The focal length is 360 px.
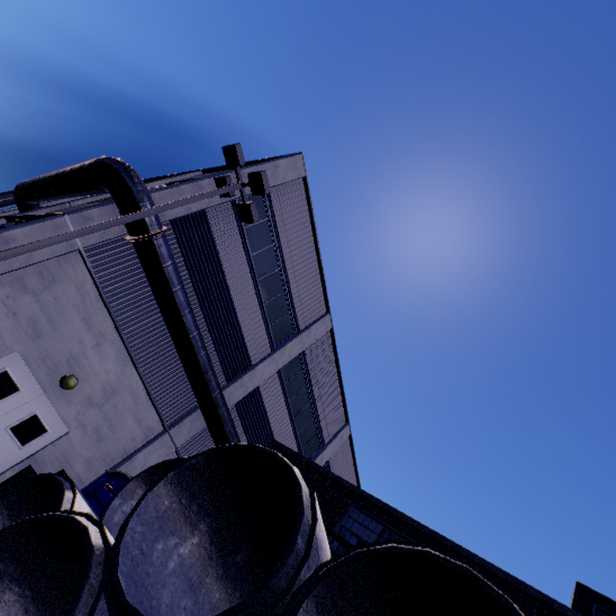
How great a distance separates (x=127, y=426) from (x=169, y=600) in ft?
31.1

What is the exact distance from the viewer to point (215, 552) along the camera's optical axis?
4767 mm

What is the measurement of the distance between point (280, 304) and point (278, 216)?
158 inches

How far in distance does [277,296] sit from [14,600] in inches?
533

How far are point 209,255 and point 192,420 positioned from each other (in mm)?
6475

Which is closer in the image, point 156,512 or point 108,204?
point 156,512

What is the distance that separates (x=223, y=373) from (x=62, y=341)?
6124 mm

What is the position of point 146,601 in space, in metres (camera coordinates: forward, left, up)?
(3.48, 1.62, -2.93)

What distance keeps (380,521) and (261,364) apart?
809 cm

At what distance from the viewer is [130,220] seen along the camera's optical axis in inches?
369

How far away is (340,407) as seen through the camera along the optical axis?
73.0 feet

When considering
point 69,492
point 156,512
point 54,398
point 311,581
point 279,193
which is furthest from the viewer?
point 279,193

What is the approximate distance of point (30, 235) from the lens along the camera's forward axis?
9.29 metres

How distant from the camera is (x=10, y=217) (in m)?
14.2

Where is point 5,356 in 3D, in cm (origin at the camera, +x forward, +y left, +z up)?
(949, 816, -131)

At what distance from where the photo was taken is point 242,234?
48.0ft

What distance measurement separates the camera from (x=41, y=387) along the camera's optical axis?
33.3 feet

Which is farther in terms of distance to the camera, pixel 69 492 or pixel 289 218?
pixel 289 218

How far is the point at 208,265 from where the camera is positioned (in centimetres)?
1367

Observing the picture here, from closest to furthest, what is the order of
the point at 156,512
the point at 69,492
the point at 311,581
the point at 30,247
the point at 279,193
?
1. the point at 311,581
2. the point at 156,512
3. the point at 69,492
4. the point at 30,247
5. the point at 279,193

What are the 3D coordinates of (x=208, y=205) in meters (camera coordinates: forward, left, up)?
(13.05, 3.63, 3.72)

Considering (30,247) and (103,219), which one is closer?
(30,247)

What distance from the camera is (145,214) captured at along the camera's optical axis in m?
9.64
